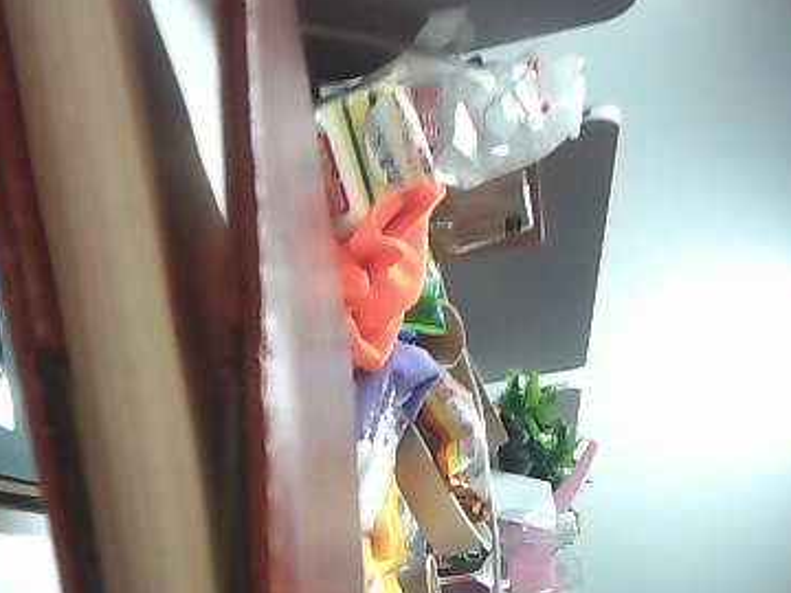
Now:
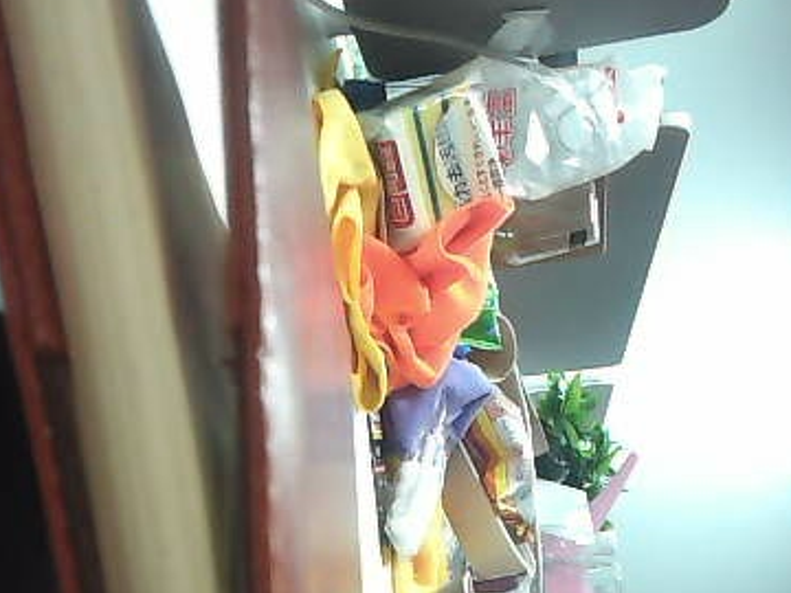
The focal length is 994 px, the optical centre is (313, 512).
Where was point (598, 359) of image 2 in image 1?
[561, 359]
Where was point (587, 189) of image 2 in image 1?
[519, 178]
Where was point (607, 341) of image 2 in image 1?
[566, 339]
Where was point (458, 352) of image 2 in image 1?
[403, 336]
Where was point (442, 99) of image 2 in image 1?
[370, 93]
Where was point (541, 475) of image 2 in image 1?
[505, 467]
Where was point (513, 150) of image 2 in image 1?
[441, 140]
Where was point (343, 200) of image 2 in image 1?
hidden
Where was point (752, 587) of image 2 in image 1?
[737, 589]
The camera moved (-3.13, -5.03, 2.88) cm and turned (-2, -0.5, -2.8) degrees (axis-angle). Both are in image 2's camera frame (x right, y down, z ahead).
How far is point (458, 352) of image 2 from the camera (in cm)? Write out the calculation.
In image 1: (403, 336)
Lens distortion: small
Without the rotation = (403, 336) rotated by (2, 0.5, 2.8) degrees = (422, 305)
Shift in y = 305 − 352 = -47 px
Pixels from centre = 305 − 512 = -207 px
Depth = (focal length × move down − pixels from centre × move ahead) / shift = (994 × (-5.03) − (-207) × 2.88) / (-47) = (-4999.82 − (-596.16)) / (-47) = -4403.66 / (-47) = 93.7 cm
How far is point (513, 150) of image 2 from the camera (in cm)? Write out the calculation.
In image 1: (441, 140)
Lens distortion: small
Without the rotation = (441, 140) rotated by (2, 0.5, 2.8) degrees = (471, 106)
Shift in y = 106 − 150 = -44 px
Pixels from centre = 106 − 512 = -406 px
Depth = (focal length × move down − pixels from centre × move ahead) / shift = (994 × (-5.03) − (-406) × 2.88) / (-44) = (-4999.82 − (-1169.28)) / (-44) = -3830.54 / (-44) = 87.1 cm
